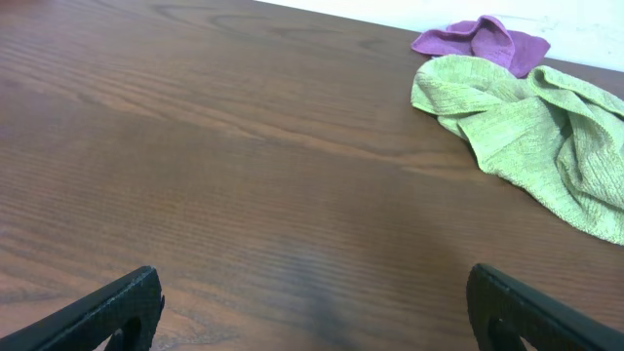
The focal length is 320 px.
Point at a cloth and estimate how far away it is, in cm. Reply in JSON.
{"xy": [480, 38], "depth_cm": 46.9}
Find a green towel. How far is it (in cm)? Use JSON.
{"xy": [540, 125], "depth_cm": 31.7}
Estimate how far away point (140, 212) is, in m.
0.25
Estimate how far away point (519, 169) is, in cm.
30.8
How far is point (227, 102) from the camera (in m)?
0.36
